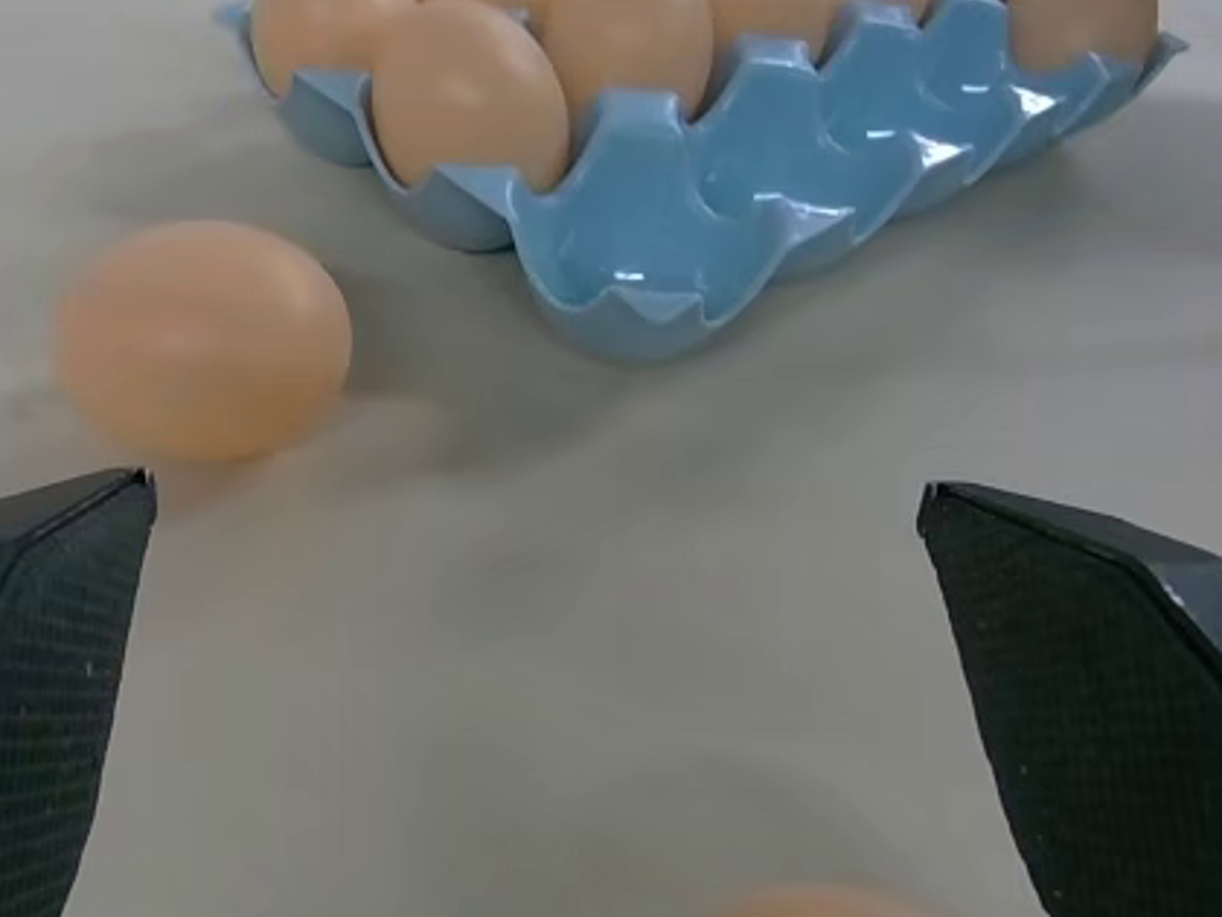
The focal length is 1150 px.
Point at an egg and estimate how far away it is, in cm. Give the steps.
Location: (205, 336)
Edges: (56, 340), (350, 340)
Size in pixels = 350 − 56 = 294 px
True size ≈ 4.7 cm
Distance from the camera = focal length × true size ÷ size in pixels = 1150 × 4.7 ÷ 294 = 18.4 cm
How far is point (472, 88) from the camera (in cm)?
22.7
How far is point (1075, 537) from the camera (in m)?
0.081
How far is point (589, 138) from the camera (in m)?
0.243
